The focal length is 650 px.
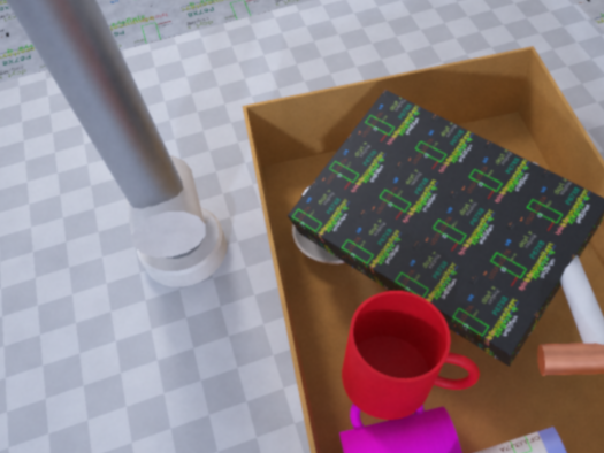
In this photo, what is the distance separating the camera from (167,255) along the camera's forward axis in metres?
0.798

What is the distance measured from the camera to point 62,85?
60.6cm

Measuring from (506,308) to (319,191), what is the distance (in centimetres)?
24.6

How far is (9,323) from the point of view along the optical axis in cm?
84.7

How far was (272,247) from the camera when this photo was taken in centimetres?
72.0

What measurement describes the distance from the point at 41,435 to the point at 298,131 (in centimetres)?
48.9

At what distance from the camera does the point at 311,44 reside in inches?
43.28

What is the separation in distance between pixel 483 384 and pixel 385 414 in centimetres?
16.3

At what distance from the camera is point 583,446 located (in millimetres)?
664

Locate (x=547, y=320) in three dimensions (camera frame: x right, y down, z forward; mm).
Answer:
(292, 112, 753)

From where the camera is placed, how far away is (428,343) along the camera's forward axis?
63.4 cm

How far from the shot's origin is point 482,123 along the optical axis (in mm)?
947

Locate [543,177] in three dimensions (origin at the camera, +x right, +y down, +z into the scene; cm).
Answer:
(25.8, -5.2, 67.7)

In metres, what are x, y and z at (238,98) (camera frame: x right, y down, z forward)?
(-0.099, -0.203, 1.041)

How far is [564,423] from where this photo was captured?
26.80 inches
